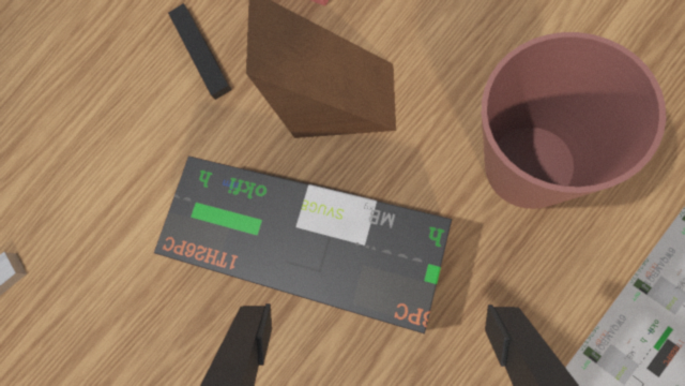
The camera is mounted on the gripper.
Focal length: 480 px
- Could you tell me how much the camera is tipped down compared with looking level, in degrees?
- about 73°
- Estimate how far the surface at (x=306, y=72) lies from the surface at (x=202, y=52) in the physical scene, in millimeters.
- about 140 mm
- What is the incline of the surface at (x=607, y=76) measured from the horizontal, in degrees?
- about 82°
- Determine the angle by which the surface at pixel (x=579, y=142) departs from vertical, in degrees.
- about 8°
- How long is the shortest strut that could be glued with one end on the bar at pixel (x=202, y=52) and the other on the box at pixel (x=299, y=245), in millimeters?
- about 70 mm
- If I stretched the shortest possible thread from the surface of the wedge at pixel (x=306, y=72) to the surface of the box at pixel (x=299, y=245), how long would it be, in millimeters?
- about 46 mm
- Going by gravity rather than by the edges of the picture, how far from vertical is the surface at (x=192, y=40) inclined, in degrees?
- about 90°
